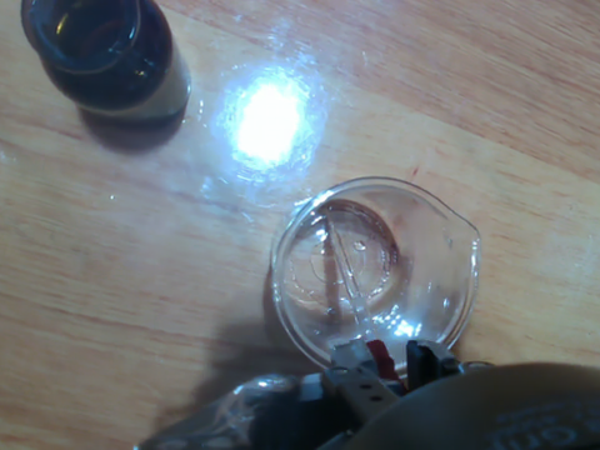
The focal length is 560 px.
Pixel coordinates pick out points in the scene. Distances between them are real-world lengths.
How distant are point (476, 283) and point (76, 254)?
0.222 meters

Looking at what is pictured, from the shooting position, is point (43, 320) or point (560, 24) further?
point (560, 24)

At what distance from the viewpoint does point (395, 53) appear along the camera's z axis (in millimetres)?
321

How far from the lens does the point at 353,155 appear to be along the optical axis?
320 mm

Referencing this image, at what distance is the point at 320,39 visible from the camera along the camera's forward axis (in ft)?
1.041

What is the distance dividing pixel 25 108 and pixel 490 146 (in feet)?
0.848

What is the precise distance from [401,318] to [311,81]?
0.140m

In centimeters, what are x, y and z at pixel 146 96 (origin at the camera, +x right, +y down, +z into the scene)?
(-6.6, -5.5, 24.3)

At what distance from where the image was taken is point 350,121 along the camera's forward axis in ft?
1.049

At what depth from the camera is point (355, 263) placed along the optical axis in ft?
1.049

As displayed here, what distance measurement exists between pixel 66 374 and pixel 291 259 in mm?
138

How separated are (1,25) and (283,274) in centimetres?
20.1

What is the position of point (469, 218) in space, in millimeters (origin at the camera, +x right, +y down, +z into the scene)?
(97, -4, 327)

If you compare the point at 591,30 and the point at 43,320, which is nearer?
the point at 43,320

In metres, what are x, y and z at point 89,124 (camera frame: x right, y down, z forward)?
(-0.114, -0.055, 0.307)

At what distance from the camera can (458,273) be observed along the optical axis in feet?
1.034

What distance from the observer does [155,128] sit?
12.23 inches

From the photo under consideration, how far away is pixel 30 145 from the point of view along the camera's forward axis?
305mm

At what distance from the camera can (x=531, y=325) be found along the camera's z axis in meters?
0.331

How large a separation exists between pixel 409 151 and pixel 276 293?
11.0 centimetres
